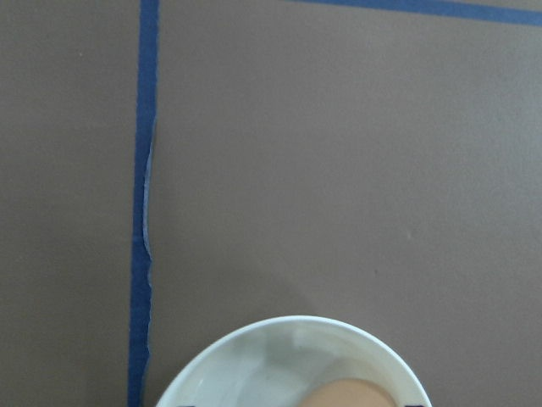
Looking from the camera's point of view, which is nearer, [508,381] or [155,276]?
[155,276]

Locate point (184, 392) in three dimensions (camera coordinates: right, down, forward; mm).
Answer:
(-41, 88, 185)

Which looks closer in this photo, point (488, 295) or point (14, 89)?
point (14, 89)

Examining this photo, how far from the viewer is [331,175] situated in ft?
0.709

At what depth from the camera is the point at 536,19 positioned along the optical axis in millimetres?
247

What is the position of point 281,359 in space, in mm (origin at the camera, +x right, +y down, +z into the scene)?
(5, 78, 202)

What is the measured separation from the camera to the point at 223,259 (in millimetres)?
203

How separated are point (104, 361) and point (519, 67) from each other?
11.35 inches

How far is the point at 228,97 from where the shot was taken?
211 millimetres

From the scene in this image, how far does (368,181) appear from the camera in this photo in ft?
0.719

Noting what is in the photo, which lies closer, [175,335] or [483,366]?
[175,335]

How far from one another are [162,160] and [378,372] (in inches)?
6.09

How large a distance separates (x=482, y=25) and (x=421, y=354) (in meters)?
0.198

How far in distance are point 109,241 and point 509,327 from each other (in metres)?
0.225

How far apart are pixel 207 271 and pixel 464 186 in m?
0.154

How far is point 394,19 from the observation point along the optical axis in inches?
9.08

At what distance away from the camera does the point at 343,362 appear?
0.204m

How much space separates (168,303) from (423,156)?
161 millimetres

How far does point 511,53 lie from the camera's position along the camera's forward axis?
0.241 metres

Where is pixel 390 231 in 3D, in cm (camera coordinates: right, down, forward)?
(6.6, 1.4, 21.9)

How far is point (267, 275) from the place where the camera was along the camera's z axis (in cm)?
20.6
